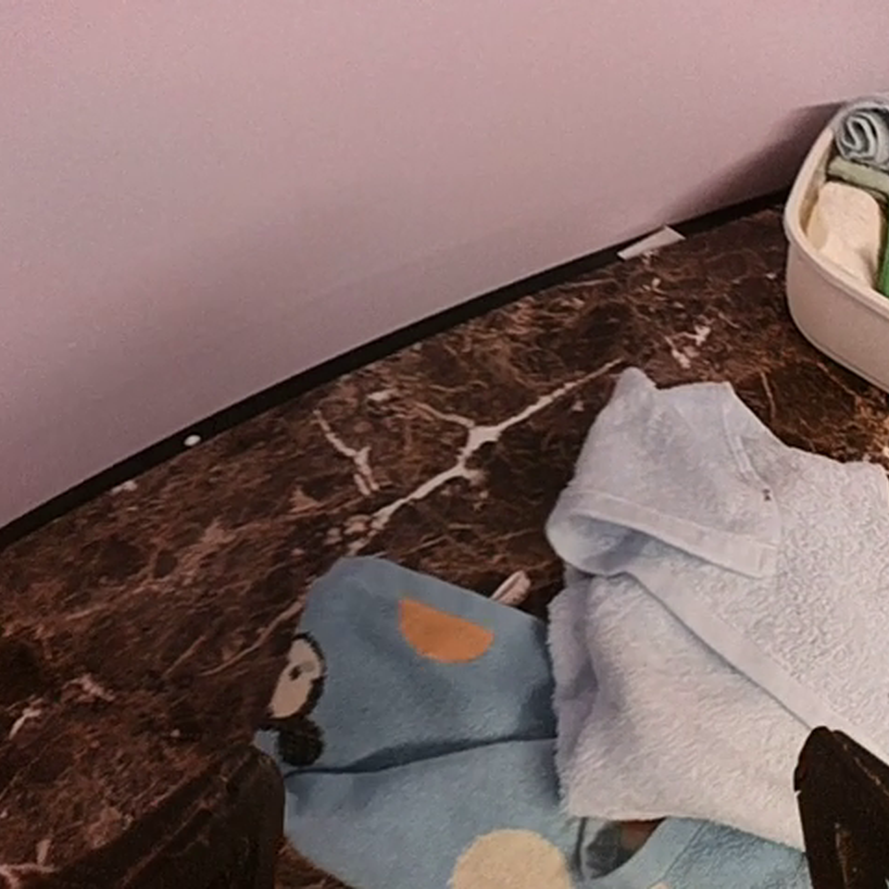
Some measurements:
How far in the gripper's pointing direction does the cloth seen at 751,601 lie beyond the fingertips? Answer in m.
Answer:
0.140
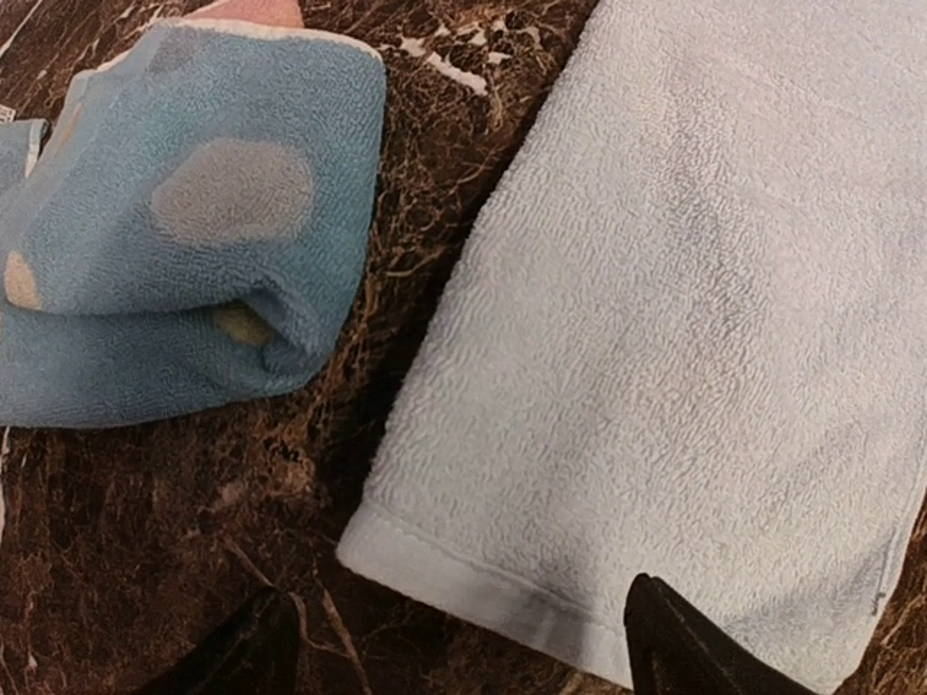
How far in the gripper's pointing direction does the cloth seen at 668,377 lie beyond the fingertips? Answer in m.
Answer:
0.046
